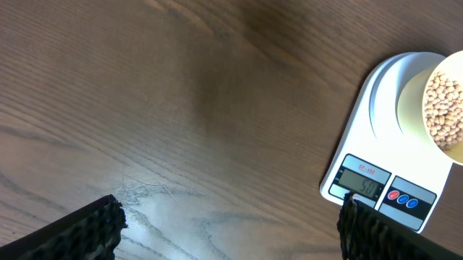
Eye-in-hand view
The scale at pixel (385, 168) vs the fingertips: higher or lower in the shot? Higher
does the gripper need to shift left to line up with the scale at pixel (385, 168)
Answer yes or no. No
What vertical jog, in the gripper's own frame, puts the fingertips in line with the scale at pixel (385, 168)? 0.095 m down
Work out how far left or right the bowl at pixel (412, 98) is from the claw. 0.189 m right
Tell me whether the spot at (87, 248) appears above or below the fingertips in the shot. Below
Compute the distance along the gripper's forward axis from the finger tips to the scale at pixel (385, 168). 0.166 m
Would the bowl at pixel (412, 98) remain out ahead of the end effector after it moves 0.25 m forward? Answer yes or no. No
